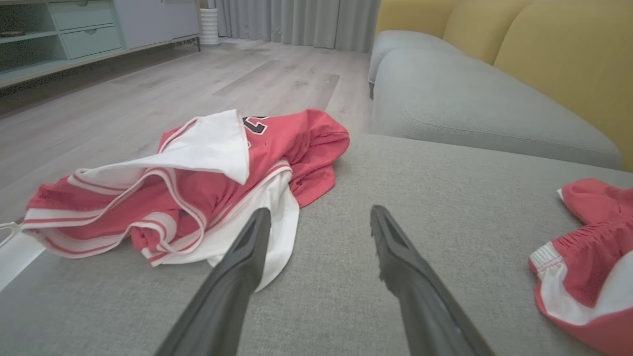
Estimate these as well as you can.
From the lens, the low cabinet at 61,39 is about 138 cm away.
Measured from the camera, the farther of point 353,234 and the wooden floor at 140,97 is the wooden floor at 140,97.
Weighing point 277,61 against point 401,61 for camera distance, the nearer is point 401,61.
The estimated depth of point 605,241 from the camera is 17 cm.
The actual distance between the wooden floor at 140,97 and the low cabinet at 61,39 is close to 49 cm.
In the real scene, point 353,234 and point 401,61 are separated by 111 cm, point to point.
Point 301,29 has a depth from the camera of 343 cm.
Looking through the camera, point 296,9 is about 332 cm away.
